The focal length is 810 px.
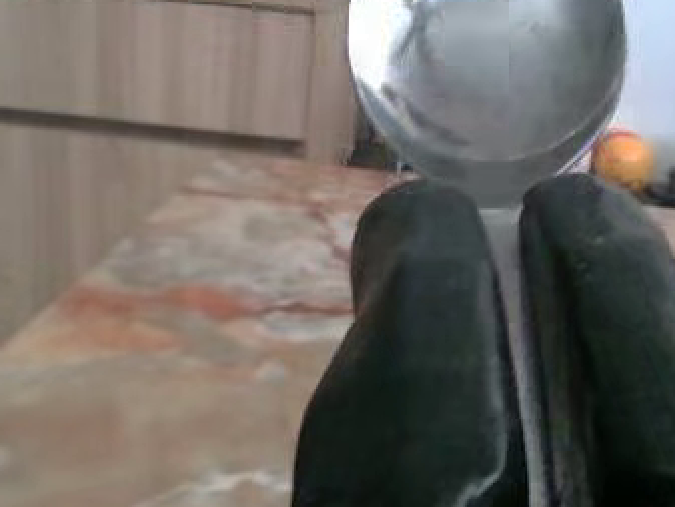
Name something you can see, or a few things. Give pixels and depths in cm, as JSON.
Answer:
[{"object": "spoon", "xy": [487, 27], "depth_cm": 11.5}]

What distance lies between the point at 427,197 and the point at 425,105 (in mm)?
27

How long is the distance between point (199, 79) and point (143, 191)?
0.520 feet

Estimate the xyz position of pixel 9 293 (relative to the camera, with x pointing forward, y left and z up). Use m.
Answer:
(1.070, 0.422, -0.050)

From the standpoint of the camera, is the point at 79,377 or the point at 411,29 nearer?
the point at 411,29

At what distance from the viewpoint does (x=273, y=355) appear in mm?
465

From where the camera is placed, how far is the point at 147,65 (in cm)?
92.5

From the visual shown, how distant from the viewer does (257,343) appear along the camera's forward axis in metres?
0.476

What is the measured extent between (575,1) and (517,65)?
0.013 m

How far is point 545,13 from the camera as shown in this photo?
0.114m

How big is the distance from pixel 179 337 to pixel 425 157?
14.98 inches

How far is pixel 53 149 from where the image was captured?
38.63 inches

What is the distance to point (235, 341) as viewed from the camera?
476 mm

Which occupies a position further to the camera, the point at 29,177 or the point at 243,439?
the point at 29,177

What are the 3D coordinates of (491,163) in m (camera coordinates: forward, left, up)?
(0.113, -0.022, 0.013)

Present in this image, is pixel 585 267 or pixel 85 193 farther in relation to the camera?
pixel 85 193

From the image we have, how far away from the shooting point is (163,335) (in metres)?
0.478

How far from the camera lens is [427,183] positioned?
0.099 m
